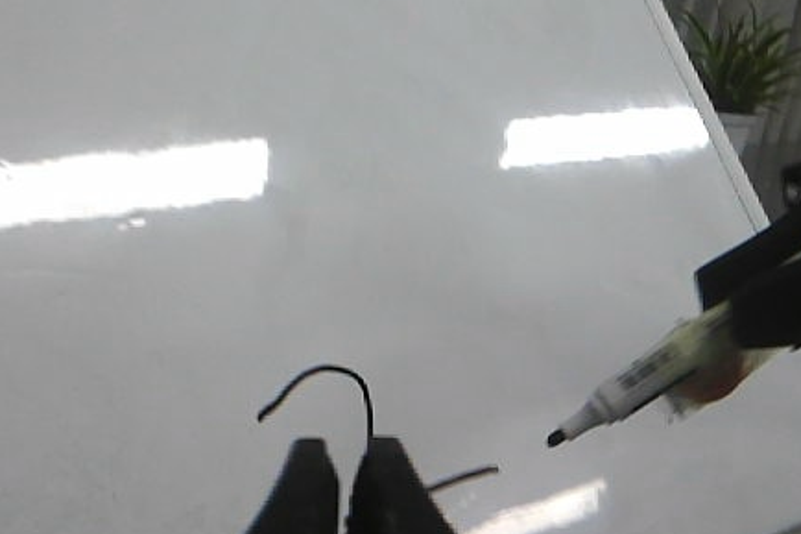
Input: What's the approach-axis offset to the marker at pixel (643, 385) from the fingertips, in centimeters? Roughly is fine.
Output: Approx. 17 centimeters
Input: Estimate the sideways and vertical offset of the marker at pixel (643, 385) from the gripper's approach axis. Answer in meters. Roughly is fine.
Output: Right 0.10 meters, down 0.08 meters
